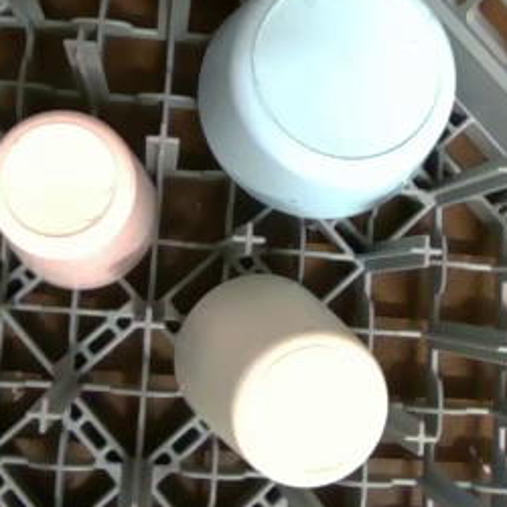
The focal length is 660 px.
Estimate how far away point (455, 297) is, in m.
0.36
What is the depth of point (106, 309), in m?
0.33
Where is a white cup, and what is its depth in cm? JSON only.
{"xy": [276, 372], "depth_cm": 22.7}
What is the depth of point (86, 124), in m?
0.25
